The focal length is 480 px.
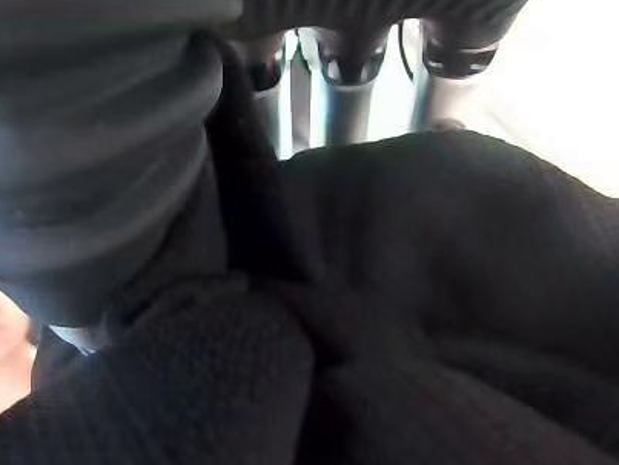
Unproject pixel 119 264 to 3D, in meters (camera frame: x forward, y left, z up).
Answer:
(0.059, 0.024, -0.004)

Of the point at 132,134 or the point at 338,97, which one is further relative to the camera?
the point at 338,97

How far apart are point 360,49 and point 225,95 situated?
0.041m

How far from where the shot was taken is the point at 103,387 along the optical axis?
0.152ft

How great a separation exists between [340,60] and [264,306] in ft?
0.231

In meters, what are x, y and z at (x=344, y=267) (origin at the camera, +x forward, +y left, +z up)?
(0.081, -0.006, -0.006)

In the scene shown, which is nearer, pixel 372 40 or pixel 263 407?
pixel 263 407

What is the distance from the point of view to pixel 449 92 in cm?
12.2

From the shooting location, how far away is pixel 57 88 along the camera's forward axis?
47 millimetres

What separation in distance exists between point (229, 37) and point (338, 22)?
20 mm

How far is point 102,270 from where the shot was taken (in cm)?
5.9

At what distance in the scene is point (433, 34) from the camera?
10.9 centimetres

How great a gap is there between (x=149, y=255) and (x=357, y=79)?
74 millimetres

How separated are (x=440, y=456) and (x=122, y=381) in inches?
1.22

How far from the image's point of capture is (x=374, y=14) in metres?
0.096

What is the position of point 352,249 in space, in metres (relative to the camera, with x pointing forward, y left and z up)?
(0.082, -0.007, -0.003)

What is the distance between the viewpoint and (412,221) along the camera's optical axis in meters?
0.088

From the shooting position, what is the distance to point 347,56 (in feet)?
0.365

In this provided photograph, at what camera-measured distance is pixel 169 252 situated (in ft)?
0.212

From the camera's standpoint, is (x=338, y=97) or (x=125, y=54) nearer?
(x=125, y=54)

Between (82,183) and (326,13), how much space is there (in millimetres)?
59
